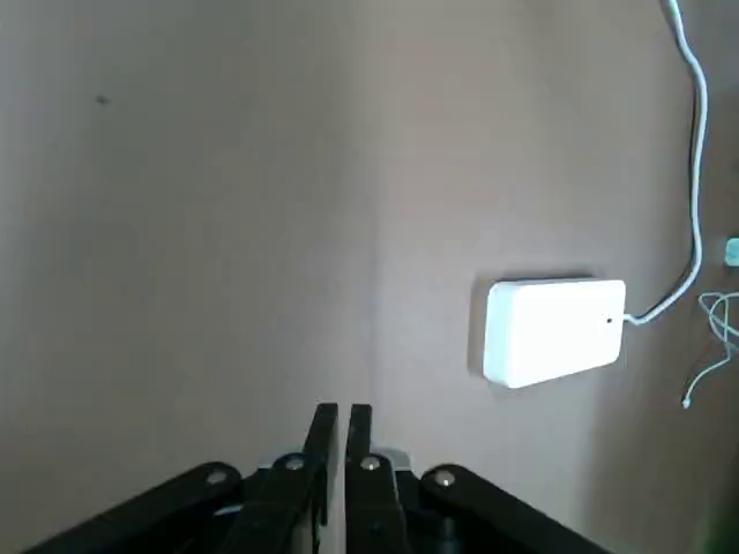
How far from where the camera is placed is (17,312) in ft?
0.649

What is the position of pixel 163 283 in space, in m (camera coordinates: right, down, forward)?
(-0.108, 0.000, 0.232)

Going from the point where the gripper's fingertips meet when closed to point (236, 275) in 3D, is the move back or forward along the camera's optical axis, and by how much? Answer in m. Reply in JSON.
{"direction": "forward", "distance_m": 0.097}

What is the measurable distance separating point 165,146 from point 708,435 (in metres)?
0.907

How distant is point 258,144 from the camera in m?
0.253

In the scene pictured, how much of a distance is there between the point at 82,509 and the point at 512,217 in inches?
14.07

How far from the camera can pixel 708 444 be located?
2.459 feet

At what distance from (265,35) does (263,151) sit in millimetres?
64

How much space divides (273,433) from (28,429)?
0.407ft

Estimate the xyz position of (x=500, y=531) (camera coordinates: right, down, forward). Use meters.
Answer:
(0.024, 0.047, 0.084)

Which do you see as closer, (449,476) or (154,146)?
(449,476)

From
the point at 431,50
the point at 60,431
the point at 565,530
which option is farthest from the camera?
the point at 431,50

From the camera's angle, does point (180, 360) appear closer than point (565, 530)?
No

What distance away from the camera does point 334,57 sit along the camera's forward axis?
275 mm

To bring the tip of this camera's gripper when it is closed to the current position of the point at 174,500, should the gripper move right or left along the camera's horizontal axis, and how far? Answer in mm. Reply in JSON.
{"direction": "left", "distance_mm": 34}

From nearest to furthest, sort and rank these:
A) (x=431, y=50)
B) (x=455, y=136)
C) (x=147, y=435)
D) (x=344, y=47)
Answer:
(x=147, y=435) < (x=344, y=47) < (x=431, y=50) < (x=455, y=136)

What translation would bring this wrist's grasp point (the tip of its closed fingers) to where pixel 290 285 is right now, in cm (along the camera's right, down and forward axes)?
(-4.1, -4.9, 11.8)

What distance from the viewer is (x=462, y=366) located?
373mm

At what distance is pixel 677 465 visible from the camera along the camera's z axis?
67.7cm

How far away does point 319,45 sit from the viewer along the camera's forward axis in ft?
0.878

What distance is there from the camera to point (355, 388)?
310mm

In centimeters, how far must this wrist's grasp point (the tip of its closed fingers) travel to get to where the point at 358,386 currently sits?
15.8

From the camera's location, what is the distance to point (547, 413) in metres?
0.455

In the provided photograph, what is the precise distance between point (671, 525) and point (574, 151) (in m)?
0.630

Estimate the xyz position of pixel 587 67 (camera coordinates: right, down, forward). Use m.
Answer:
(0.208, -0.209, 0.429)

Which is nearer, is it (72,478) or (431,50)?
(72,478)

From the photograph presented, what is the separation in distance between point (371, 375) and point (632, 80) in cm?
43.2
